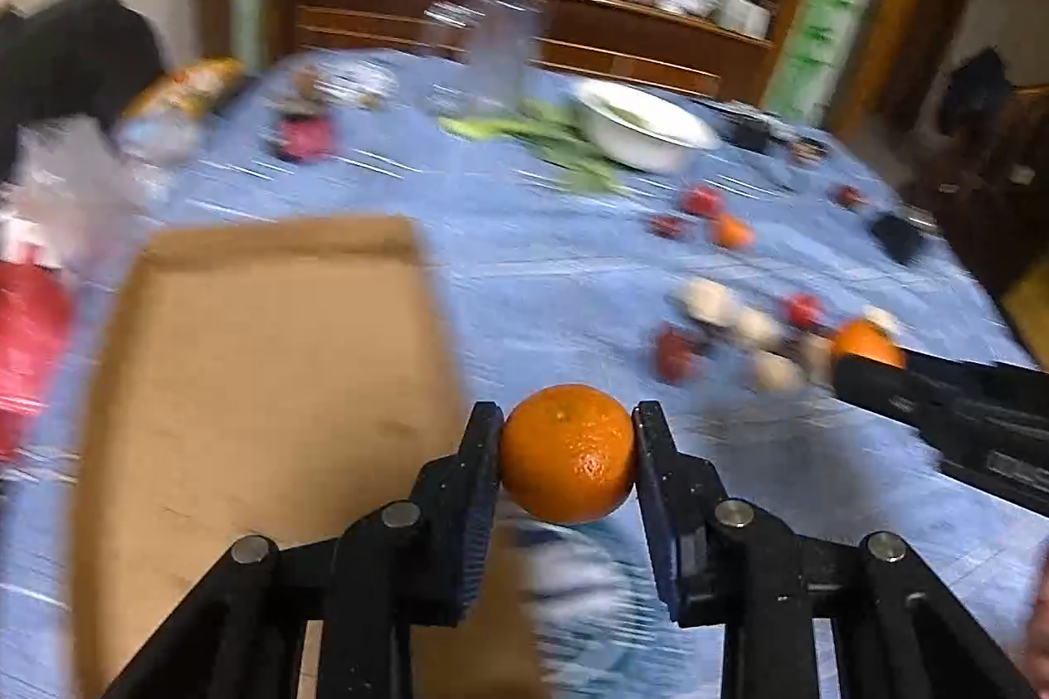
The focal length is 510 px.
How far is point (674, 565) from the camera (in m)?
0.071
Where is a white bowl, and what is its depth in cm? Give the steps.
Location: (641, 145)
Edges: (579, 106), (696, 153)
Size in the image = sqrt((696 - 579)^2 + (153 - 106)^2) = 126 px
Actual size ≈ 13.0 cm
Depth = focal length * actual size / size in the image = 510 * 13.0 / 126 = 52.6 cm
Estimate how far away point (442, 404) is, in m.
0.270
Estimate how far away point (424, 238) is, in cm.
37.3
